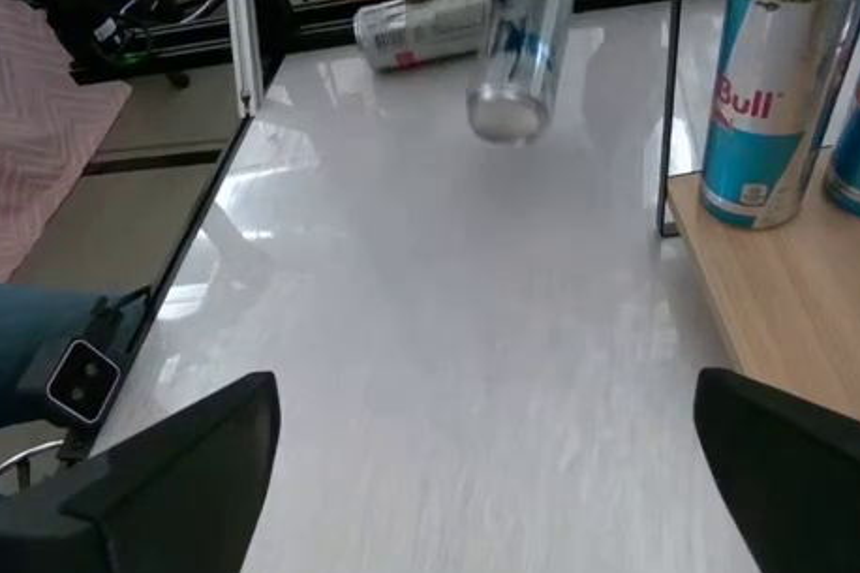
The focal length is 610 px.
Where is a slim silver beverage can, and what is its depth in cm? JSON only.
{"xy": [513, 91], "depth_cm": 39.8}
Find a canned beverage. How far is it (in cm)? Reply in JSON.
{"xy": [797, 6], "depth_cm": 23.1}
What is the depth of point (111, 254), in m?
1.780
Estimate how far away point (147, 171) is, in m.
2.016
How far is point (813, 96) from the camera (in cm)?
26.1
